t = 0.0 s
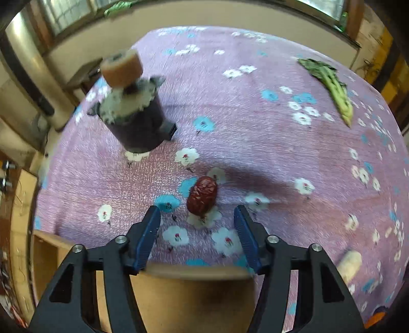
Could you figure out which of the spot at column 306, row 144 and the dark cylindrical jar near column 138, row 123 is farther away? the spot at column 306, row 144
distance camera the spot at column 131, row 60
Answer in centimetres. approx. 9.0 cm
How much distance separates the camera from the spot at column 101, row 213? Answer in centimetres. approx. 12.9 cm
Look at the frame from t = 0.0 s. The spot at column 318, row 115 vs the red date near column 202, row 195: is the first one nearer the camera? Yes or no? no
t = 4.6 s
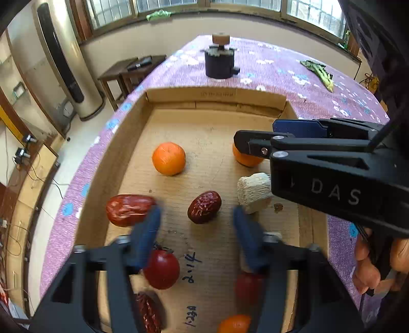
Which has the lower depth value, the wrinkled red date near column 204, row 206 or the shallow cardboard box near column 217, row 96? the wrinkled red date
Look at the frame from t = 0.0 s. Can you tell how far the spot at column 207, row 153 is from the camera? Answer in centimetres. approx. 14.7 cm
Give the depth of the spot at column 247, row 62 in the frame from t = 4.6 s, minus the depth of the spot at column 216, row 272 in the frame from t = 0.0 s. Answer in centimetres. 24.4 cm
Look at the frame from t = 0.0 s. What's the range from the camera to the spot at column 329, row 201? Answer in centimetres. approx. 10.7 cm
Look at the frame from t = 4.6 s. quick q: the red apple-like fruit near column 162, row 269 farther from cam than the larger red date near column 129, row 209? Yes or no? no
